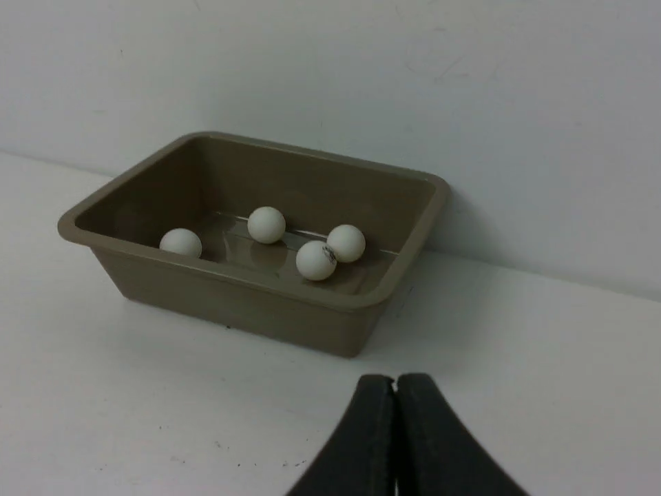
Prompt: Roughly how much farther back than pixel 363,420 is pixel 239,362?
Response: 45.1 cm

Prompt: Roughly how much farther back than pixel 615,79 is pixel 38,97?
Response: 29.6 cm

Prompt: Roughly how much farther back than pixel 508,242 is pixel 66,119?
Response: 16.9 cm

